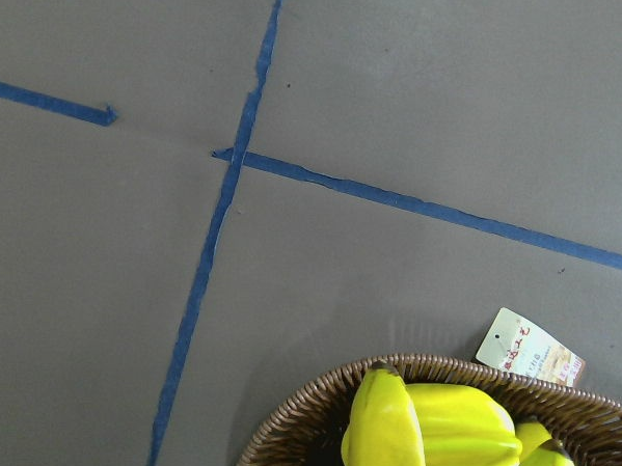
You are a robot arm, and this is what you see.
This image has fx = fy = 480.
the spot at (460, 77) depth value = 34.2 centimeters
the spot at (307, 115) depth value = 33.7 centimeters
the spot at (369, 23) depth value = 34.2 centimeters
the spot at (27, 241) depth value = 32.8 centimeters
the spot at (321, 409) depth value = 29.8 centimeters
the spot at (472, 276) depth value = 33.6 centimeters
